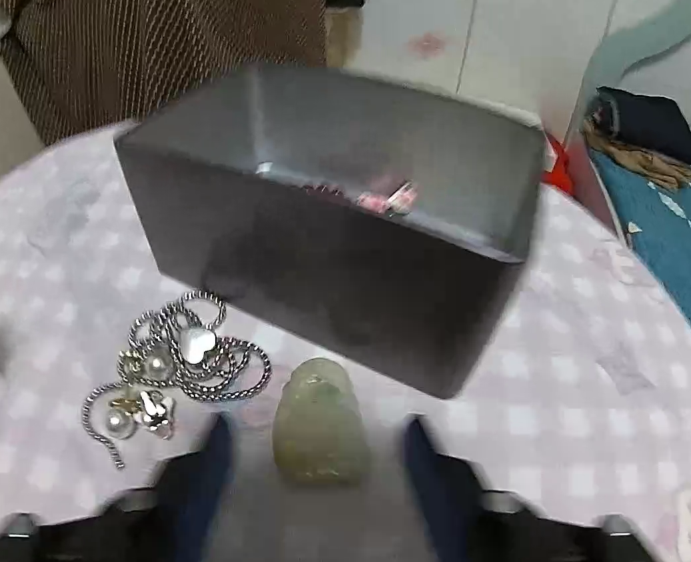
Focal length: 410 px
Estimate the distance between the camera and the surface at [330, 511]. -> The depth is 11.1 centimeters.
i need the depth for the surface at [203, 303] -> I'd say 16.2 centimeters.
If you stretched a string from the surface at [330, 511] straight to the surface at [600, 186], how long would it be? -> Around 102.2 centimeters, point to point.
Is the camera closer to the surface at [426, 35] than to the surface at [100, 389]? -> No
